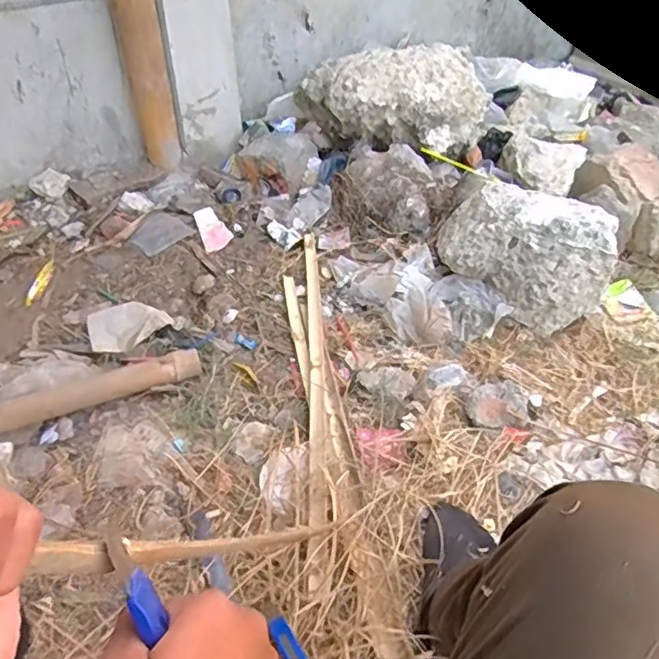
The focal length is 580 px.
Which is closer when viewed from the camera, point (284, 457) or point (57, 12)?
point (284, 457)

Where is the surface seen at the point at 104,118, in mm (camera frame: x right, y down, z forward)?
(-565, -530, 1446)

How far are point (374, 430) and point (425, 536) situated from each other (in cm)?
18.9

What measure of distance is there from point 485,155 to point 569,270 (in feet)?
1.806

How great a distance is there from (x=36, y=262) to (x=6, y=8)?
532mm

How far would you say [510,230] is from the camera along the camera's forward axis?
1.083 metres

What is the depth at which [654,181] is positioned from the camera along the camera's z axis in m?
1.249

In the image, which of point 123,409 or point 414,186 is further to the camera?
point 414,186

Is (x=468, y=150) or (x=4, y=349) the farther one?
(x=468, y=150)

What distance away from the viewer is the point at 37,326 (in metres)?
1.129

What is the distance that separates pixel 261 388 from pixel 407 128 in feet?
2.460

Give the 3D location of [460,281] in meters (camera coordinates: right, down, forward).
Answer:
(0.269, -0.099, 1.182)

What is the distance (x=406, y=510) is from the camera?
33.80 inches

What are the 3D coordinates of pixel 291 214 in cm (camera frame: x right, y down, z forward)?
(-9.4, -28.5, 142.1)

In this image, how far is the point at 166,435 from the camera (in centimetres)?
93.7

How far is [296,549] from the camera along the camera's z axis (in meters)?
0.793

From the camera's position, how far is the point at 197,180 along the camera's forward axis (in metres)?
1.478

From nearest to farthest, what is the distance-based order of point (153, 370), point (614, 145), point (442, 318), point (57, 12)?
point (153, 370)
point (442, 318)
point (57, 12)
point (614, 145)

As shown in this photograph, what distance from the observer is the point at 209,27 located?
1367 mm

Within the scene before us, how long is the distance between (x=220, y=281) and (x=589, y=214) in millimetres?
735

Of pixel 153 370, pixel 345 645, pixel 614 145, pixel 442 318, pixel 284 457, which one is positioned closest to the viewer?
pixel 345 645

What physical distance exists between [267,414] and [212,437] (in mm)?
99

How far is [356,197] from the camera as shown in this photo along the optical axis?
52.66 inches
